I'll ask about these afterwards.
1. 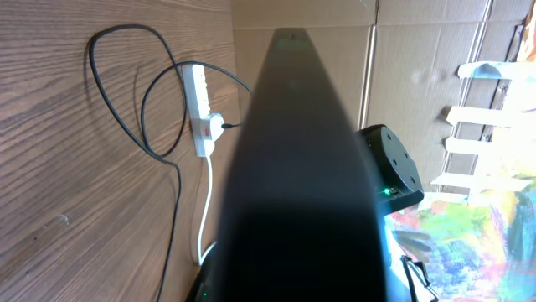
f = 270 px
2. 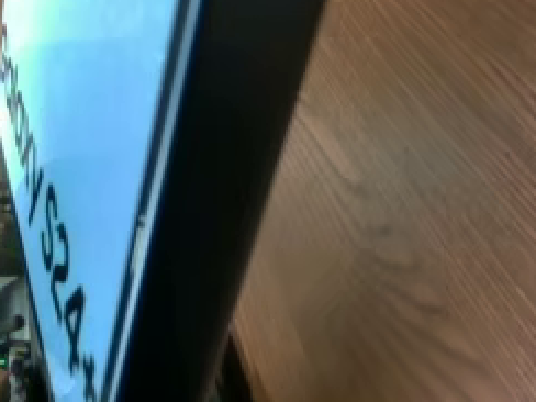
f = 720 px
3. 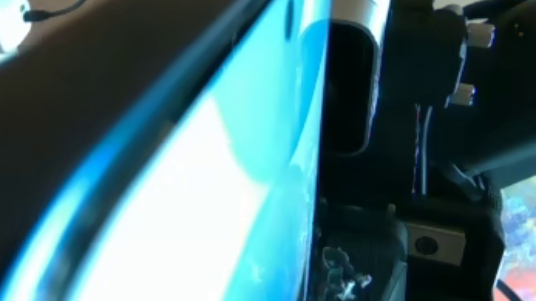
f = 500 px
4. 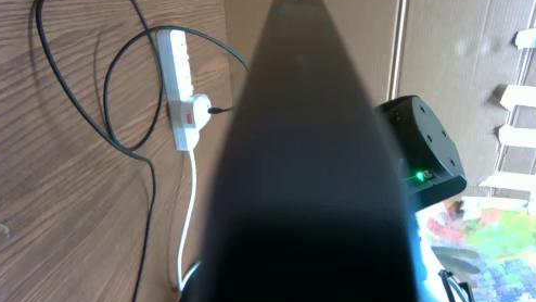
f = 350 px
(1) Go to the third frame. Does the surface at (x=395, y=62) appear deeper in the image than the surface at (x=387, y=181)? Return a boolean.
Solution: false
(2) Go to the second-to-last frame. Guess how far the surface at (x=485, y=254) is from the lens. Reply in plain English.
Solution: The distance from the camera to the surface at (x=485, y=254) is 14.3 centimetres.
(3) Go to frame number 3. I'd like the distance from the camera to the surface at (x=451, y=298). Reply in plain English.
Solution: In camera coordinates, the surface at (x=451, y=298) has a depth of 15.3 centimetres.
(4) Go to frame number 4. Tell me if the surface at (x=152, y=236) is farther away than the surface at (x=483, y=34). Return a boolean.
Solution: false
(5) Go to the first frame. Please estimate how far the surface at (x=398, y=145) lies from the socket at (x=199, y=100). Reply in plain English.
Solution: The distance of the surface at (x=398, y=145) from the socket at (x=199, y=100) is about 42.9 centimetres.
